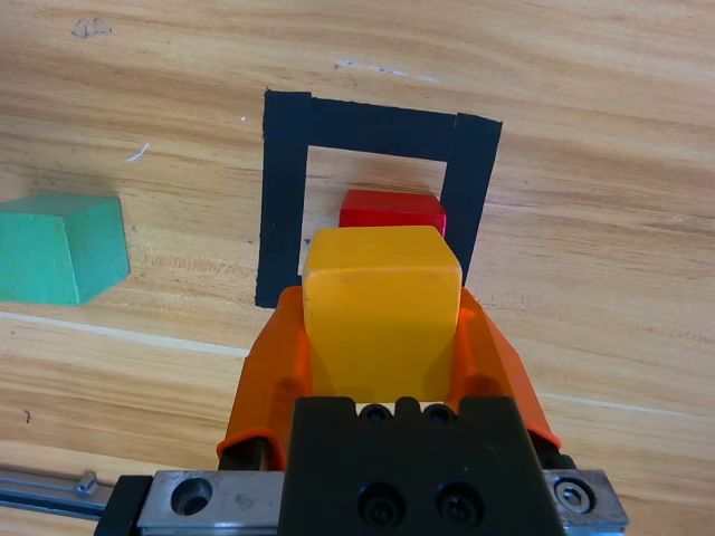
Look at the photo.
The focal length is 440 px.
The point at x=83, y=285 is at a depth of 7.4 inches.
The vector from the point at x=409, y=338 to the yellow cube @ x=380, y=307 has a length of 0.5 inches.
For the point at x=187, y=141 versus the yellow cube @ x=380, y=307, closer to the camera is the yellow cube @ x=380, y=307.
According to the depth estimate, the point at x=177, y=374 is 9.6 inches from the camera.
